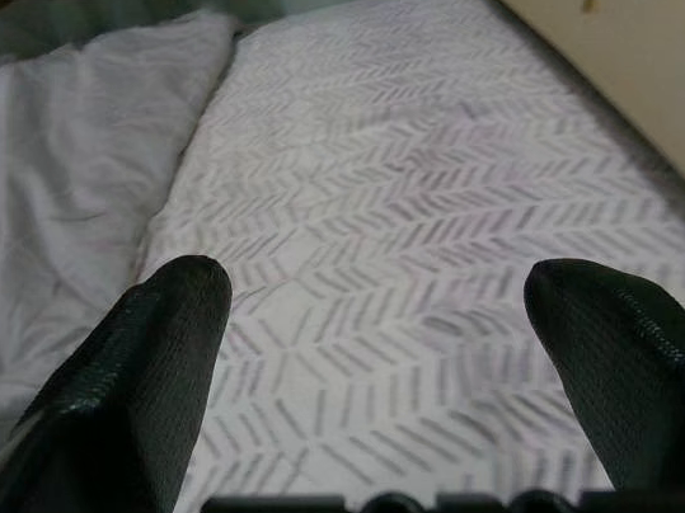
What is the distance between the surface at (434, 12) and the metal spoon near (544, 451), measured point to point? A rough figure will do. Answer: I can't find the metal spoon in this picture.
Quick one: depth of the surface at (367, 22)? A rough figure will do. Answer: Roughly 32 inches from the viewpoint.
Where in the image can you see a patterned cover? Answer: (374, 170)
